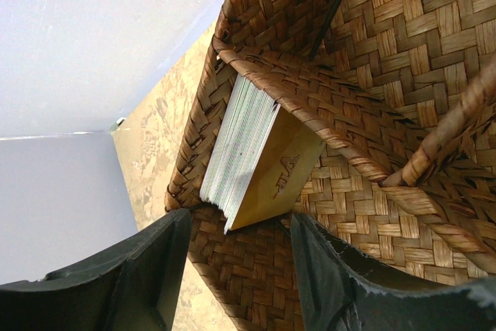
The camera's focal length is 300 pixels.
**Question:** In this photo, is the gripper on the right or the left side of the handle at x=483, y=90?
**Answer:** left

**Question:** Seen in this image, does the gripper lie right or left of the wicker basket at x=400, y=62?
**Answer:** left

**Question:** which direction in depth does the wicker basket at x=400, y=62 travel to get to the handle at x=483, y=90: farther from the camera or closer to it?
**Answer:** closer

